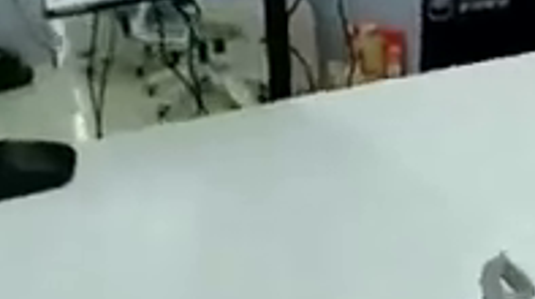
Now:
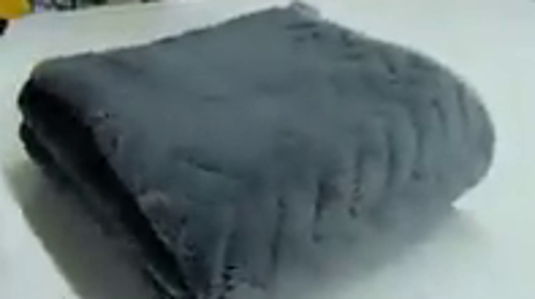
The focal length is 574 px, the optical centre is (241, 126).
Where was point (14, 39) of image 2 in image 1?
[86, 180]
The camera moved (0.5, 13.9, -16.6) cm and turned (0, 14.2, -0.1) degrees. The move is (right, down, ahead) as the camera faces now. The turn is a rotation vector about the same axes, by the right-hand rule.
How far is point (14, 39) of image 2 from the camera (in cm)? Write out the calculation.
Same point in image 1: (86, 180)
Lens distortion: too large to triangulate
Depth ≈ 57.0 cm
